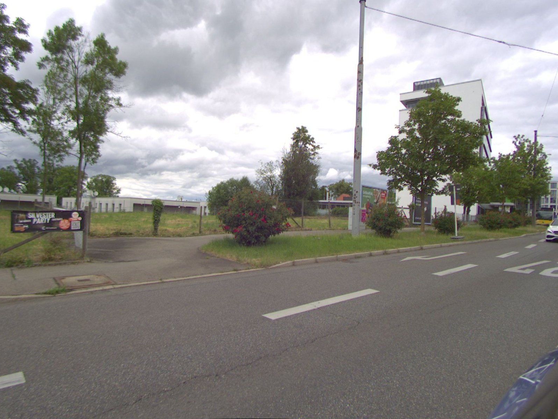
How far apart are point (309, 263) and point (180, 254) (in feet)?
13.0

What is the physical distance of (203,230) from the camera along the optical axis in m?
16.9

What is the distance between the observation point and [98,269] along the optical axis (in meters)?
7.69

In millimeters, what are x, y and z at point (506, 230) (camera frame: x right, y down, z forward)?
(17575, 1559, 28288)

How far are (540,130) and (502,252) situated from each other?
36.5 m

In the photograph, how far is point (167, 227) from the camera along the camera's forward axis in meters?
17.2

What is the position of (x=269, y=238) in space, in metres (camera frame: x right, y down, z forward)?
(-0.37, 1.02, 12.75)

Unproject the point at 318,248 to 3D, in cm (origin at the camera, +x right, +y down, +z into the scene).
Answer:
(130, 124, 1174)

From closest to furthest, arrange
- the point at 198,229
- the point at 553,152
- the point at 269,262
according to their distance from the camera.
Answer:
1. the point at 269,262
2. the point at 198,229
3. the point at 553,152

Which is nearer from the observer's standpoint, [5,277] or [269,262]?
[5,277]

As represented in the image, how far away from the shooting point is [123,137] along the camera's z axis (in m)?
27.5

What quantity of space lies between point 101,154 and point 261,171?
26566 mm

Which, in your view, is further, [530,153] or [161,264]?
[530,153]

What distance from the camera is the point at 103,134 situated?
28618 mm

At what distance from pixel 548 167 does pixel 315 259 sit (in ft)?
133

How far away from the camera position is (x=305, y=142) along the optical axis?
5884 centimetres

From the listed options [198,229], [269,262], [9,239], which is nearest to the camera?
[269,262]

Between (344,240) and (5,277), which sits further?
(344,240)

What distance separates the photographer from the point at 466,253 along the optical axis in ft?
46.6

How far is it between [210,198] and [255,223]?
130ft

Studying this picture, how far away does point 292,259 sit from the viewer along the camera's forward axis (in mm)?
9936

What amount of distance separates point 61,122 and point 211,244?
2847 cm

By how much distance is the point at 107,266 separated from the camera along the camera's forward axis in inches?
315
